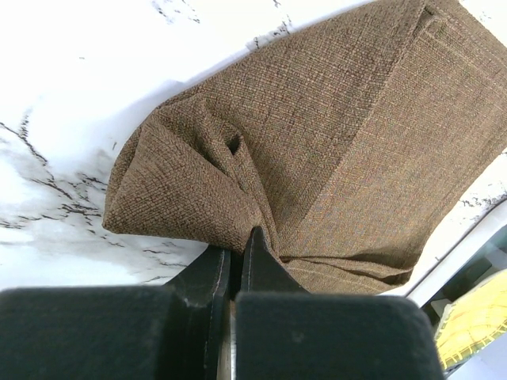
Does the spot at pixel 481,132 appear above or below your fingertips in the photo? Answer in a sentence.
The spot at pixel 481,132 appears above the fingertips in the photo.

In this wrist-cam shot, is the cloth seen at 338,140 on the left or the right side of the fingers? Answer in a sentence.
The lateral correction needed for the cloth seen at 338,140 is to the right.

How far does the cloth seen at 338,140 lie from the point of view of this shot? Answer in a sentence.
The camera sees the cloth seen at 338,140 at a depth of 5.7 inches.

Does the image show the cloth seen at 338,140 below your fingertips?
No.

